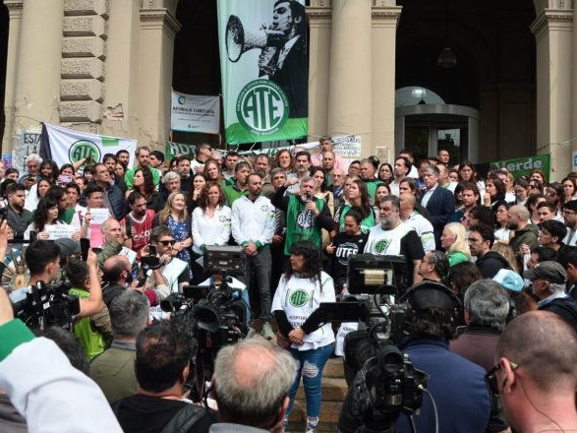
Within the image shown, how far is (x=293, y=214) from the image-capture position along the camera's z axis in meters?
9.56

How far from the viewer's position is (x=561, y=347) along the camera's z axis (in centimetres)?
241

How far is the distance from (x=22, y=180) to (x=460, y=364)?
9581mm

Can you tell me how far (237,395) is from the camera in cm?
268

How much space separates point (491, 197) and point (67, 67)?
9.35 m

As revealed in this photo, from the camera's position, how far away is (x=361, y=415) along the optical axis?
296 centimetres

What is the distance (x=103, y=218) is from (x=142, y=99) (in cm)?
788

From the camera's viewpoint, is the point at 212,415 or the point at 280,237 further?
the point at 280,237

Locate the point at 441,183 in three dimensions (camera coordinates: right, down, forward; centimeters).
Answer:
(222, -48, 1163)

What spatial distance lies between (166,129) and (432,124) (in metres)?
6.87

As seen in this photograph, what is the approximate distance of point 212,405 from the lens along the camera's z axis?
472 cm

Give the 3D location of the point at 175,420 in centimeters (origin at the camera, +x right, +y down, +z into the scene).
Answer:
(-46, 82, 326)

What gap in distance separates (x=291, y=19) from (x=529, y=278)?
945 cm

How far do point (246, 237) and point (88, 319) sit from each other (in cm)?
405

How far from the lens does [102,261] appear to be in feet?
25.5

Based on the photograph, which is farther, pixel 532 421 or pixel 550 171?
pixel 550 171

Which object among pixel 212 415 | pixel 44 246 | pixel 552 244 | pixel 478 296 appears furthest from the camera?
pixel 552 244

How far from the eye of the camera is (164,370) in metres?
3.52

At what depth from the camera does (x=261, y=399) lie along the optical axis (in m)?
2.67

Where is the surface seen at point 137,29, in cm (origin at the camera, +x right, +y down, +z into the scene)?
(-308, -381, 1649)

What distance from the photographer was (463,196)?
9662 mm

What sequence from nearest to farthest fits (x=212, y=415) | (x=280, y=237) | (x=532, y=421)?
(x=532, y=421) < (x=212, y=415) < (x=280, y=237)

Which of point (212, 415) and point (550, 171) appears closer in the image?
point (212, 415)
